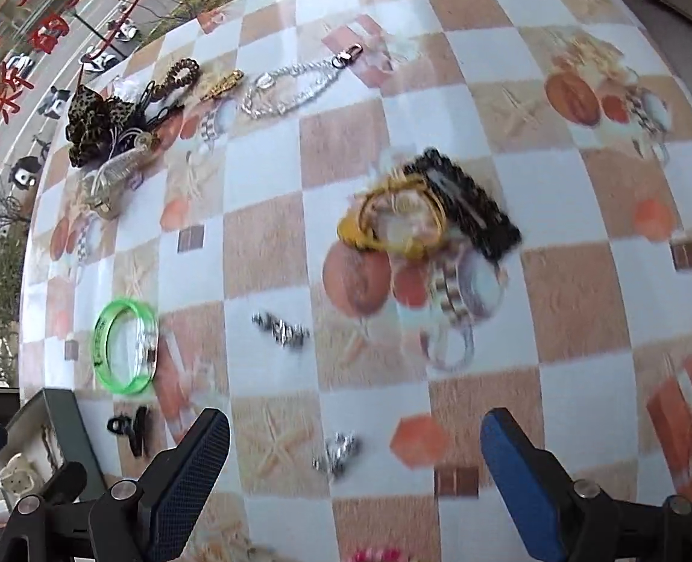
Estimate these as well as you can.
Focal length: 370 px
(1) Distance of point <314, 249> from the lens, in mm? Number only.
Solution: 235
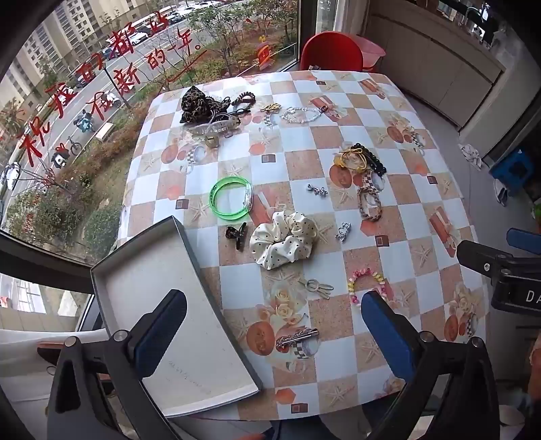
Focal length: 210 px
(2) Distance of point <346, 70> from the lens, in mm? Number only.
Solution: 777
